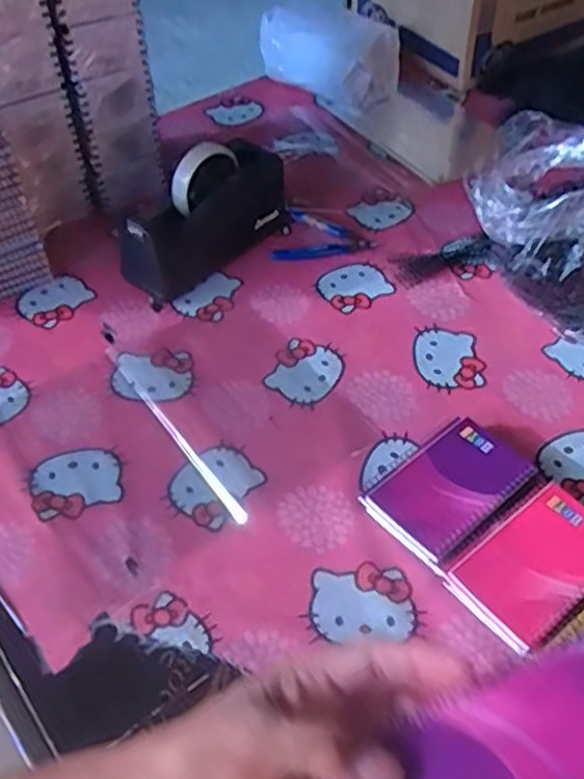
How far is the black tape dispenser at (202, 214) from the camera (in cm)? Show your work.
Edge pixels: (120, 268), (280, 156)
Real size: about 21.9 cm
Size in the image = sqrt((280 - 120)^2 + (268 - 156)^2) = 195 px
Focal length: about 760 px
Depth = focal length * real size / size in the image = 760 * 21.9 / 195 = 85.4 cm
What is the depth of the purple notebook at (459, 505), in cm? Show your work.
Edge pixels: (398, 540), (505, 442)
Real size: about 12.5 cm
Size in the image = sqrt((505 - 398)^2 + (540 - 442)^2) = 145 px
Depth = focal length * real size / size in the image = 760 * 12.5 / 145 = 65.5 cm
